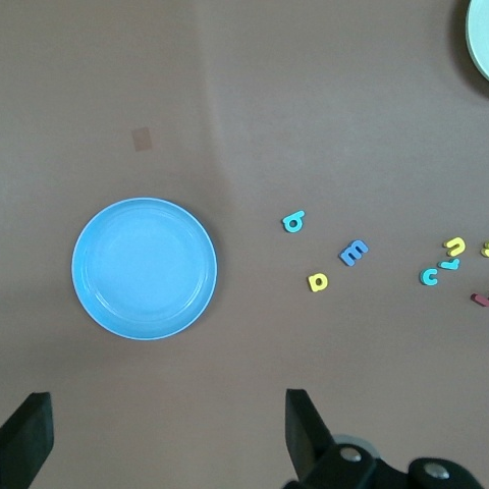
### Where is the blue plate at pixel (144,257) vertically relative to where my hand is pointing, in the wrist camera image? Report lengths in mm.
up by 16 mm

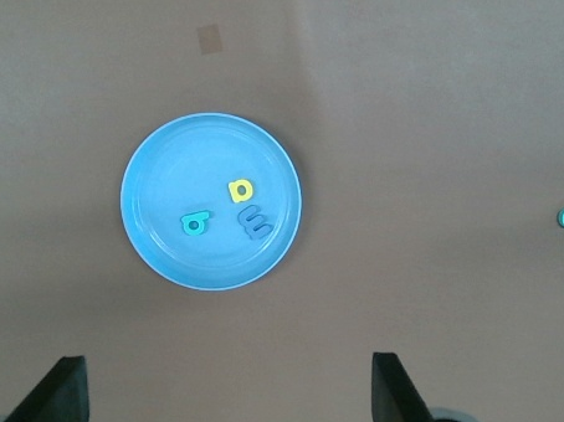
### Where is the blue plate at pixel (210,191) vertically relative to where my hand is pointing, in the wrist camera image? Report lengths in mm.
up by 17 mm

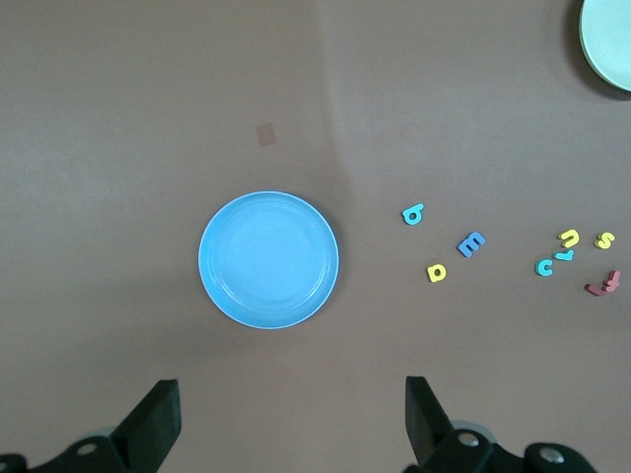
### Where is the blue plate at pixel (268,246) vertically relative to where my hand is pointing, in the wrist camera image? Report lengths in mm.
up by 19 mm

